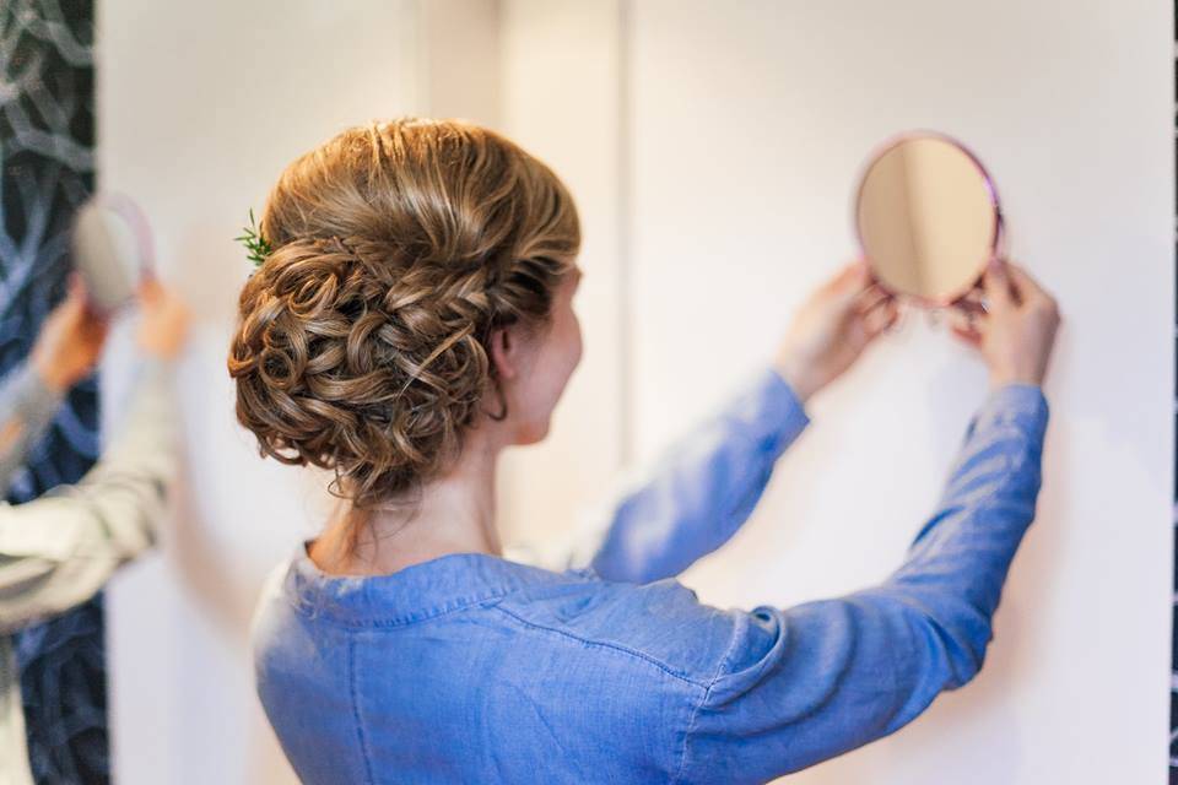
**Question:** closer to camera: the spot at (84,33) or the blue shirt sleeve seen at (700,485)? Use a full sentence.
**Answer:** Between the spot at (84,33) and the blue shirt sleeve seen at (700,485), the one that comes first in depth is the spot at (84,33).

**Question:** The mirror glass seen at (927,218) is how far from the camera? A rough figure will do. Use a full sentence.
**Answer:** The mirror glass seen at (927,218) appears at a camera distance of 1.4 meters.

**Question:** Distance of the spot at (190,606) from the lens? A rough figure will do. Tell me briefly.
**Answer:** The spot at (190,606) is at a depth of 1.5 meters.

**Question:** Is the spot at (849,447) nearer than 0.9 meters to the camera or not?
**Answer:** no

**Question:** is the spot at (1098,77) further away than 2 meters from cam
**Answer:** no

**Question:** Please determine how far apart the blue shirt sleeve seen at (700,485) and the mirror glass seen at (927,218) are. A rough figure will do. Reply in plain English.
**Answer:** Straight-line distance, the blue shirt sleeve seen at (700,485) to the mirror glass seen at (927,218): 0.3 meters.

